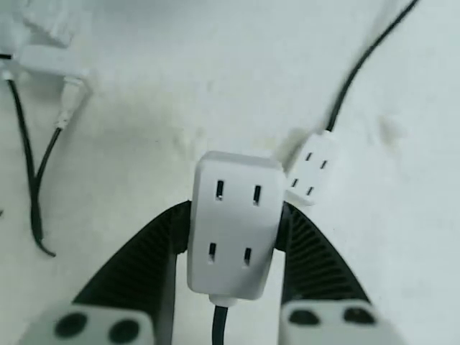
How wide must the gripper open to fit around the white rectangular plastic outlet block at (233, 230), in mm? approximately 33 millimetres
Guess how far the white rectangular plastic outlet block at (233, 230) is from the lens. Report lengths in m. approximately 0.123 metres
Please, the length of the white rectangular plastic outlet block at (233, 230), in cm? approximately 5.7 centimetres
